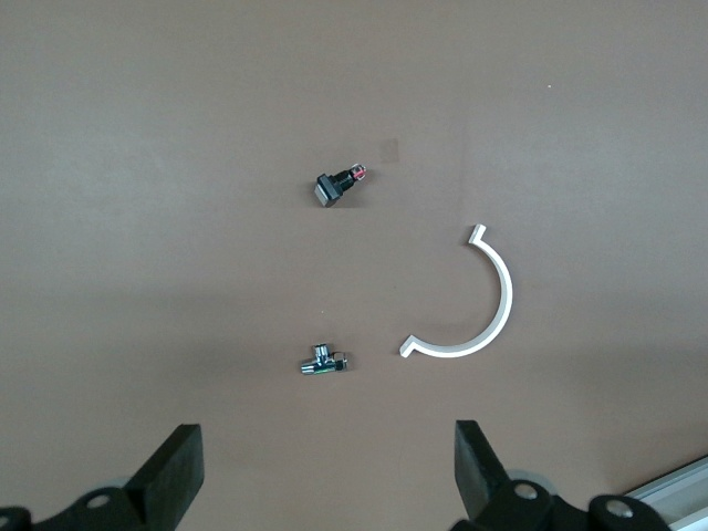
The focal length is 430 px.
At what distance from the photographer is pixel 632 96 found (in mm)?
533

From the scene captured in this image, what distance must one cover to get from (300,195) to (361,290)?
146mm

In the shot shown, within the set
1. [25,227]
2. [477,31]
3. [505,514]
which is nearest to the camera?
[505,514]

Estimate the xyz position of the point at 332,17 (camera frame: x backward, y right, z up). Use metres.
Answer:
(-0.531, -0.031, 0.316)

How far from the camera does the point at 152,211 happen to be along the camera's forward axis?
1.832 feet

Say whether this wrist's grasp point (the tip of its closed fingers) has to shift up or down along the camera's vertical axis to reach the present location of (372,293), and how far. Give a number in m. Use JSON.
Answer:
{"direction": "up", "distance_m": 0.032}

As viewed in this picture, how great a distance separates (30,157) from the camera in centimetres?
55.5

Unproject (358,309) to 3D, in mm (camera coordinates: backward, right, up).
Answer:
(-565, 2, -51)

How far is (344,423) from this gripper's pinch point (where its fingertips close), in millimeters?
441

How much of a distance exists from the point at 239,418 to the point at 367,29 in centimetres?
53.5

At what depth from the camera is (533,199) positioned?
1.795 ft

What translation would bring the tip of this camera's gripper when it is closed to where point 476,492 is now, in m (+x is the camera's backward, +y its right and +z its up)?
(0.043, 0.044, -0.001)

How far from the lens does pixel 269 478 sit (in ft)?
1.939

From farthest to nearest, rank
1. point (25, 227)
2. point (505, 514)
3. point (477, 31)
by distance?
point (25, 227) → point (477, 31) → point (505, 514)

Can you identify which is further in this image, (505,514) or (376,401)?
(376,401)

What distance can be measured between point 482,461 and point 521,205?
48.3cm

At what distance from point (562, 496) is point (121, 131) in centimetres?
76.6

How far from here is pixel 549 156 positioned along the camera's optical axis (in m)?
0.541

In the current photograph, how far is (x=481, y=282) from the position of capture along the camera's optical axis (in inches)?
21.98

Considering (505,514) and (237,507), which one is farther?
(237,507)

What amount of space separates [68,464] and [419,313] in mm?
532

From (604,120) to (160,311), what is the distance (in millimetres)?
625

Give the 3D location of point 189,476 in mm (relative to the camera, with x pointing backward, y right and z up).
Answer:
(-141, -55, -68)

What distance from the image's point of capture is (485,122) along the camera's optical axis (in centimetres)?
53.9

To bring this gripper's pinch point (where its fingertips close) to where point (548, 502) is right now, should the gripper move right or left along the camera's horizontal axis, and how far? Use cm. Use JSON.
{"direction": "right", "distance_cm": 5.5}

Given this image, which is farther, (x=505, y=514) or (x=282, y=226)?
(x=282, y=226)

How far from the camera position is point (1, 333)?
0.578 metres
